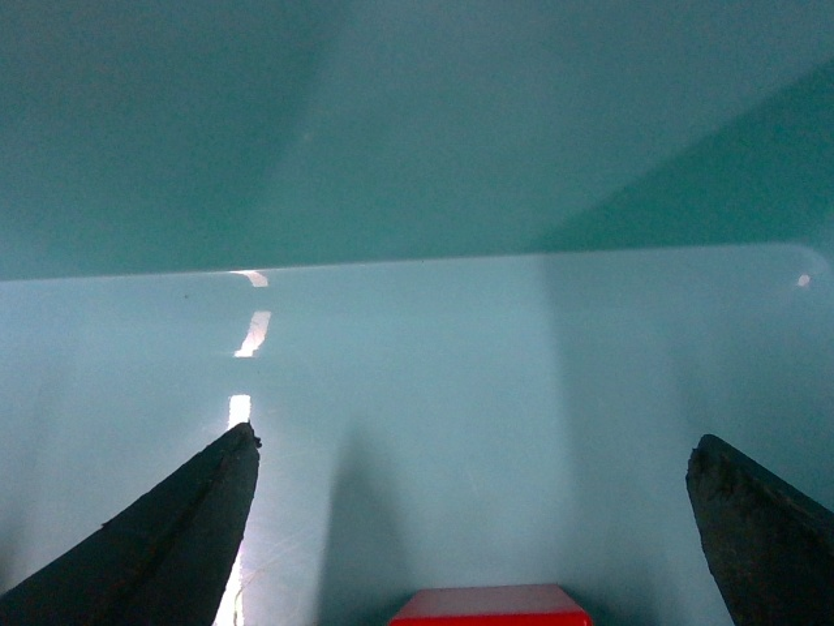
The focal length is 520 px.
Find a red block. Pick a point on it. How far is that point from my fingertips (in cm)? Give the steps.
Where the fingertips would meet: at (472, 443), depth: about 10.1 cm
Red block: at (488, 603), depth: about 9.1 cm
Ahead = object depth - fingertip depth = 9.1 - 10.1 = -1.0 cm
Right of the fingertips: about 0.2 cm
Down from the fingertips: about 2.6 cm
Total distance = sqrt(ahead^2 + right^2 + down^2) = sqrt((-1.0)^2 + 0.2^2 + 2.6^2) = 2.8 cm
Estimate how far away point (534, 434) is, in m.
0.120
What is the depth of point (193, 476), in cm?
8.1
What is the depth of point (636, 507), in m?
0.112
